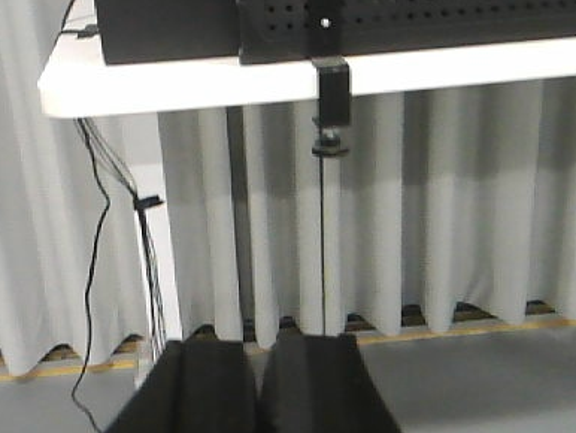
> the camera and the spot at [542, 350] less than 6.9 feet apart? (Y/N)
Y
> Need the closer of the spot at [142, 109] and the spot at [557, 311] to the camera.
The spot at [142, 109], by the look of it.
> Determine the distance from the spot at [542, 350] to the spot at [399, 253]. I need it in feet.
Somewhere around 1.3 feet.
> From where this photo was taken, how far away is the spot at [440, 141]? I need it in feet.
4.8 feet or so.
